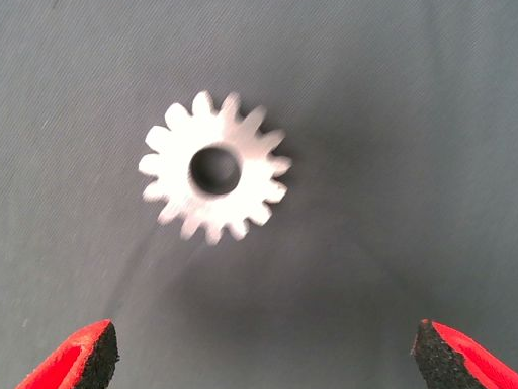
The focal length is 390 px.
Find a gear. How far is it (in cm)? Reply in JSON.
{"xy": [222, 129], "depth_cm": 10.8}
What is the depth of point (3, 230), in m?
0.136
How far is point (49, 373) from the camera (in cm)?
7.5
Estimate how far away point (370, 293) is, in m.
0.152
